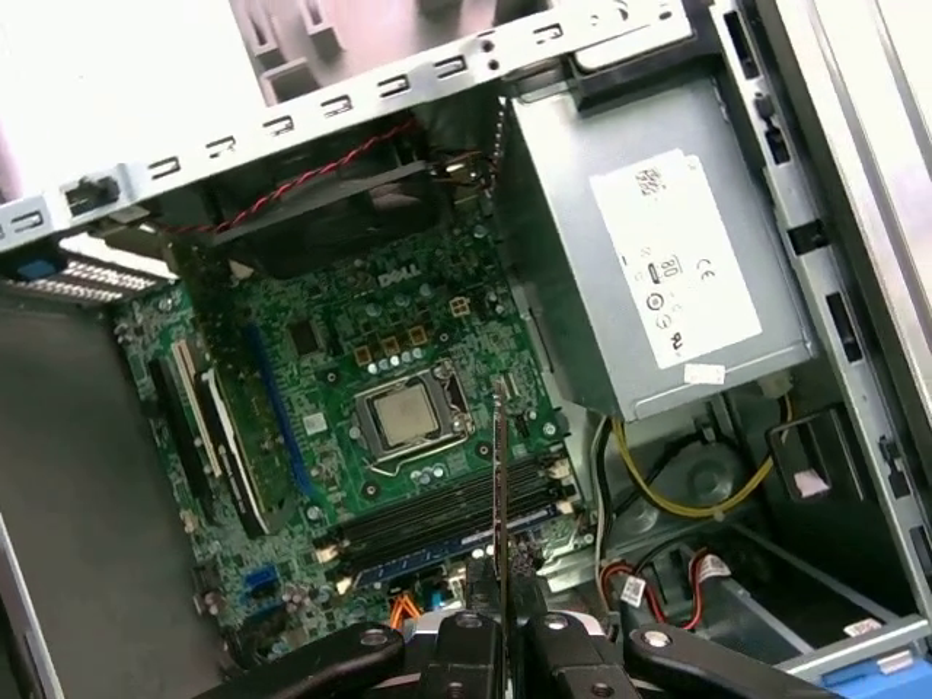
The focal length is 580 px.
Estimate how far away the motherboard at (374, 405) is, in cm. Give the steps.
Real size ~ 24.3 cm
Edges: (165, 468), (535, 358)
Apparent size = sqrt((535 - 165)**2 + (468 - 358)**2) = 386 px
Depth = focal length * real size / apparent size = 580 * 24.3 / 386 = 36.5 cm
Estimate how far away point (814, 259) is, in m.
0.212
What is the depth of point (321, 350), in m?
0.362
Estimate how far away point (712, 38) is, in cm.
21.2
